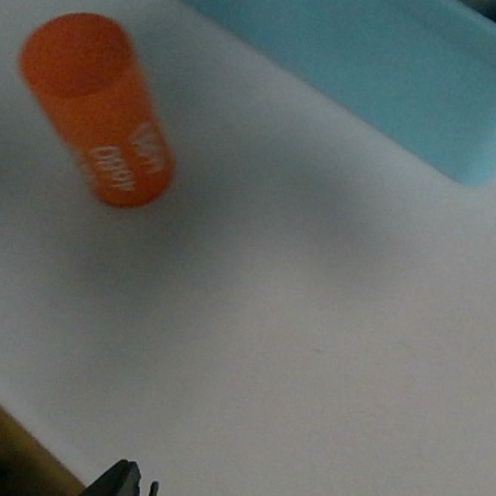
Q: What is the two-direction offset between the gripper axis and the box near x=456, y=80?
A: Go 49 mm to the right and 38 mm up.
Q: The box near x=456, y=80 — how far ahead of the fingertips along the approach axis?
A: Close to 178 mm.
